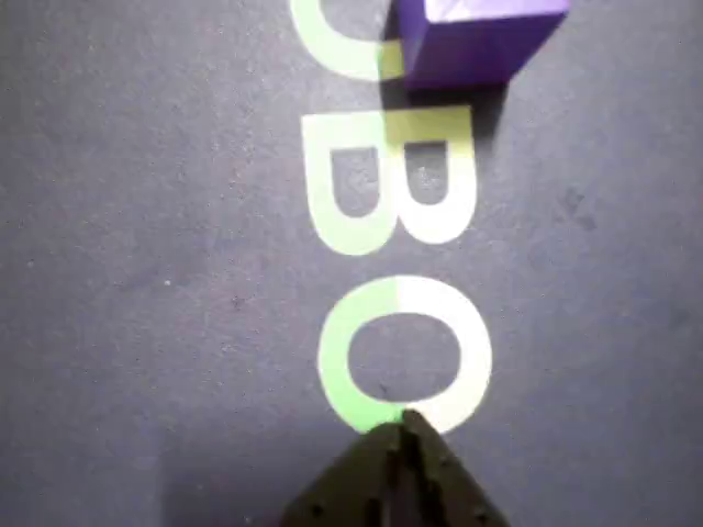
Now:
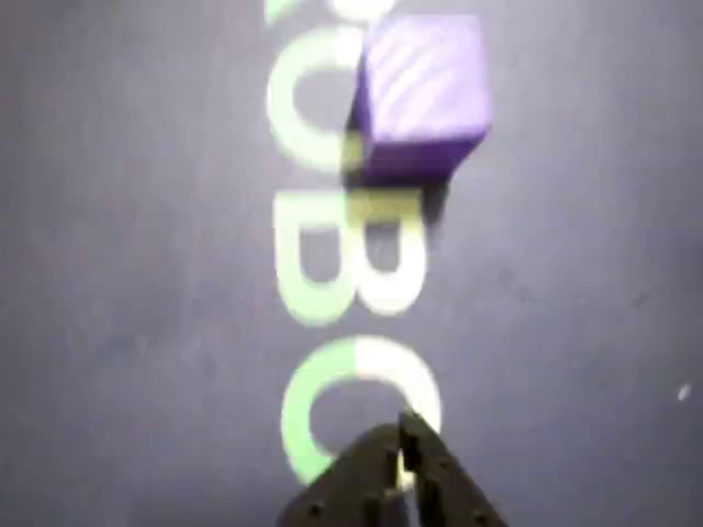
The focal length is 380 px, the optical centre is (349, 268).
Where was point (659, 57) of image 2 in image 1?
out of view
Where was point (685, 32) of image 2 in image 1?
out of view
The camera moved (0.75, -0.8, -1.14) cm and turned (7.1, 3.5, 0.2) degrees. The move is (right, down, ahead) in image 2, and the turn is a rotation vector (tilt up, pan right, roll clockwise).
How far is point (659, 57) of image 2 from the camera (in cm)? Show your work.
Match in image 1: out of view, so can't triangulate
Depth by eye ≈ 12.9 cm
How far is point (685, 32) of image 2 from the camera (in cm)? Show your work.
Match in image 1: out of view, so can't triangulate
Depth by eye ≈ 13.1 cm
